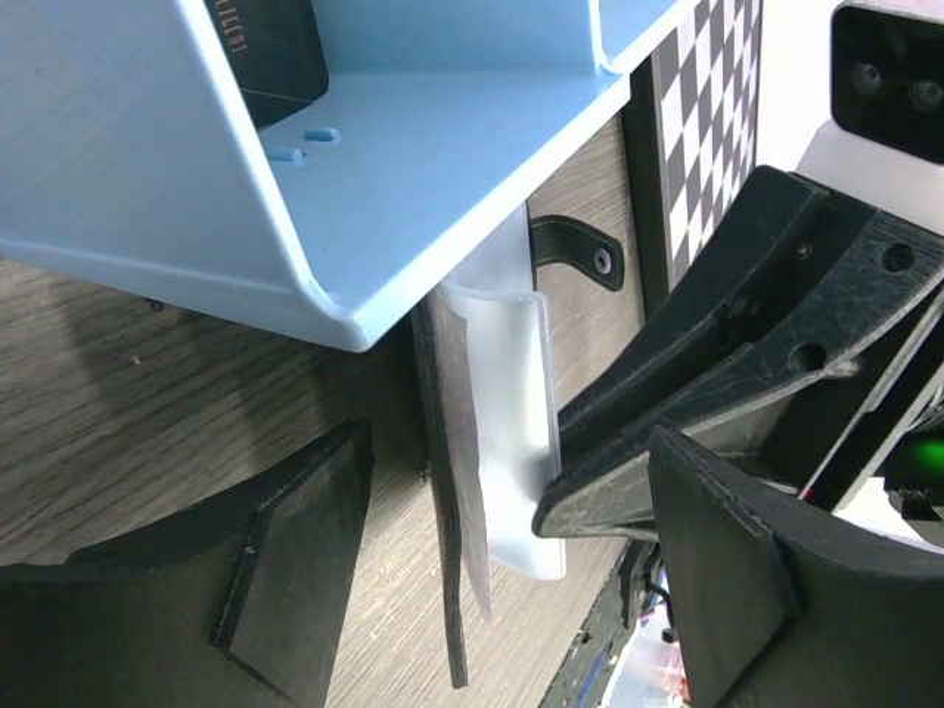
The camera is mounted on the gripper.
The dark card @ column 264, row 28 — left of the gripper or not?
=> Yes.
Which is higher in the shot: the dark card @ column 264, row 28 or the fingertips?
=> The dark card @ column 264, row 28 is higher in the shot.
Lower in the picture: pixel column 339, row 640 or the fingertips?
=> In the picture, pixel column 339, row 640 appears lower than the fingertips.
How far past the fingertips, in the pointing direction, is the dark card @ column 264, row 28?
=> 0.031 m from the fingertips.
